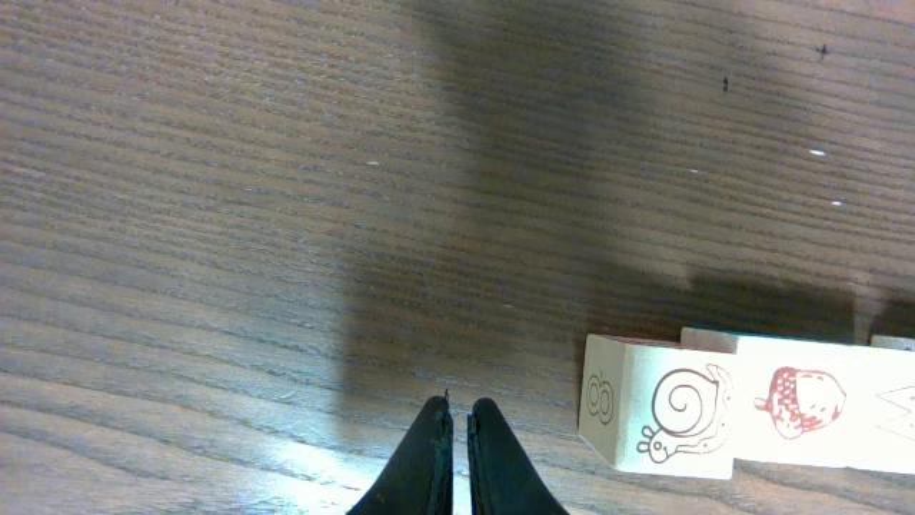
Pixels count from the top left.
Q1. What's the depth to the snail block? Measure in cm. Round it. Don't use digits.
A1. eleven centimetres

Q2. Give your best guess for how wide the snail block is. Measure in cm. Round it. Don't use digits.
A2. four centimetres

